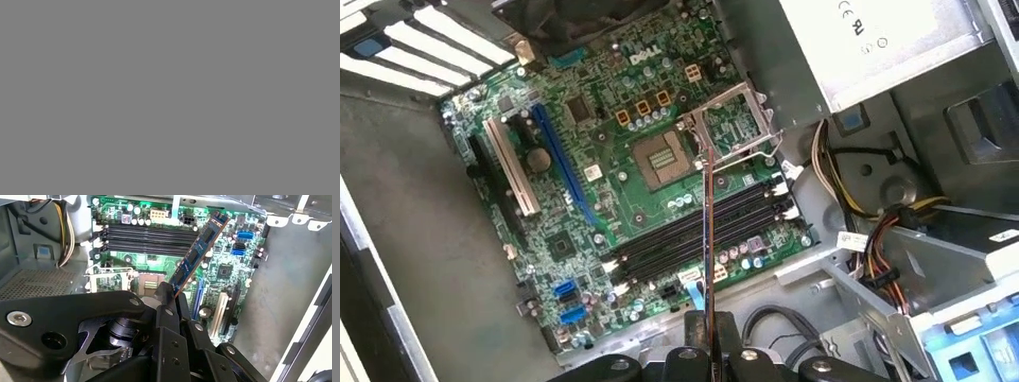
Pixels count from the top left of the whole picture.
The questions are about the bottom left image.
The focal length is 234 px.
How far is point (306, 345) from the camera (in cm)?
23.6
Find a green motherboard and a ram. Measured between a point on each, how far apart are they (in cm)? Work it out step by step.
Green motherboard: pixel (232, 270), depth ≈ 35.7 cm
Ram: pixel (200, 250), depth ≈ 14.2 cm
Offset in the image plane ≈ 8.9 cm
Depth offset = 35.7 - 14.2 = 21.5 cm
Total distance = √(offset in the image plane² + depth offset²) = √(8.9² + 21.5²) = 23.3 cm
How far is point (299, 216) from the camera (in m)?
0.18
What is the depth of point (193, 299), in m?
0.38
